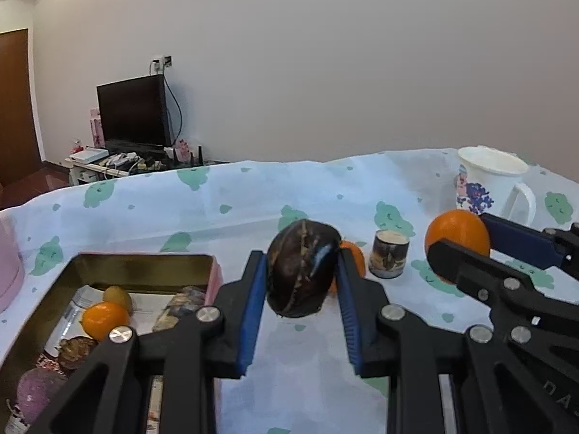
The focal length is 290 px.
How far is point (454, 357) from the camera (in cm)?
6.2
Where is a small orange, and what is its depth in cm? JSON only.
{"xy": [100, 317], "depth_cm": 16.3}
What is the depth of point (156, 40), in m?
1.546
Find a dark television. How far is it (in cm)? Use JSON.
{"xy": [132, 106], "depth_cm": 160.6}
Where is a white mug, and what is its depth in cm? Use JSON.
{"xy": [489, 183], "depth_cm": 28.2}
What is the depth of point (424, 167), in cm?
41.1
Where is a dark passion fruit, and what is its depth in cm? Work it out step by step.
Pixel: (303, 253)
Endpoints: (289, 317), (309, 219)
Size in pixels = √((309 - 289)² + (317 - 219)²) = 100 px
Physical size ≈ 4.1 cm
Depth = focal length × physical size / size in pixels = 290 × 4.1 / 100 = 11.9 cm
